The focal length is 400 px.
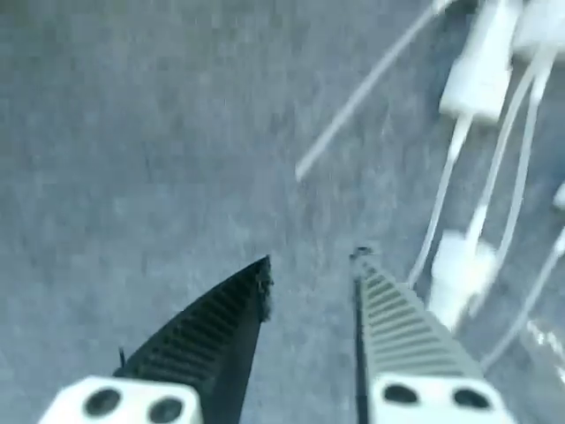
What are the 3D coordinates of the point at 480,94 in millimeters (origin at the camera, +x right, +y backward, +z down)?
(74, -148, -43)

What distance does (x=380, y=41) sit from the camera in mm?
166

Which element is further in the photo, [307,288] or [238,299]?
[307,288]

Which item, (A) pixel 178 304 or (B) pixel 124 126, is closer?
(B) pixel 124 126

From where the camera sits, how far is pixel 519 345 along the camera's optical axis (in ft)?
0.623

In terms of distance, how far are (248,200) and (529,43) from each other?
5.28 inches

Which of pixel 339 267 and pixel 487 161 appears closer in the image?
pixel 487 161

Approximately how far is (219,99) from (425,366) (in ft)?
0.471

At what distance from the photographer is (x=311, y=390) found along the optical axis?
0.707 ft

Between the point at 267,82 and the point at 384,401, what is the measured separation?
14.2cm

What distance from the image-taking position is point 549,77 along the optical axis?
160mm

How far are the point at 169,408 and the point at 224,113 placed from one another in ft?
0.452

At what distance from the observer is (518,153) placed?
169 millimetres

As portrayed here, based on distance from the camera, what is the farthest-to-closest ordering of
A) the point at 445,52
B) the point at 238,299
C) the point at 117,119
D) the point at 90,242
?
the point at 90,242 > the point at 117,119 > the point at 445,52 > the point at 238,299

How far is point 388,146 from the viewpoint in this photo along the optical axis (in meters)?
0.177

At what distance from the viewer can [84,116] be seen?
0.648 ft

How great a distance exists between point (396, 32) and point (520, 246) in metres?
0.108

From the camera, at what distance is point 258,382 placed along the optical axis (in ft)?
0.722

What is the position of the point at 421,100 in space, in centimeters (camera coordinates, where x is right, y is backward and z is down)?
(5.9, -17.0, -4.7)

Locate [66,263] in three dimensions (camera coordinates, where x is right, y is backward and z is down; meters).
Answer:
(-0.119, -0.222, 0.029)

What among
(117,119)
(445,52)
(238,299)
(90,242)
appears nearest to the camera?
(238,299)

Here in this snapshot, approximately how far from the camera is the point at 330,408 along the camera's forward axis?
0.216 meters

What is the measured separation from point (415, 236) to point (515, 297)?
2.11 inches
